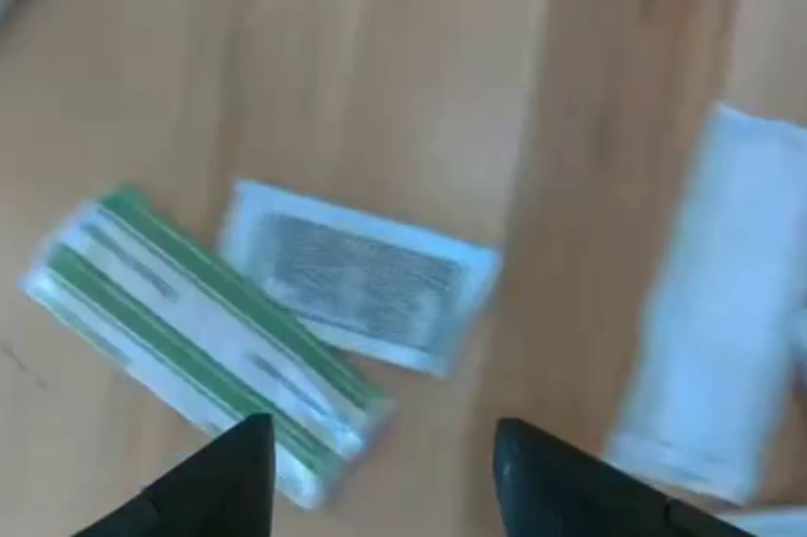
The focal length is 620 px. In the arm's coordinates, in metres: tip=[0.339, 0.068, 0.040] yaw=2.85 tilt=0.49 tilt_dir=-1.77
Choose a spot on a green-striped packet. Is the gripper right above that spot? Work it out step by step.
Green-striped packet: pixel (204, 343)
Where the gripper would land: (391, 446)
Error right in the image: about -0.044 m
Error up in the image: about 0.025 m
Image right, in the arm's axes = (cos(yaw), sin(yaw)) = (cos(2.85), sin(2.85)) = (-0.958, 0.287)
Image up, in the arm's axes = (-sin(yaw), cos(yaw)) = (-0.287, -0.958)
Move = error right * image right + error up * image up = -0.044 * (-0.958, 0.287) + 0.025 * (-0.287, -0.958) = (0.035, -0.037) m
New position = tip + move = (0.339, 0.068) + (0.035, -0.037) = (0.374, 0.031) m
Length of the move = sqrt(0.035^2 + (-0.037)^2) = 0.051 m
Lined up (within 0.02 m)? 0.051 >= 0.02, so no
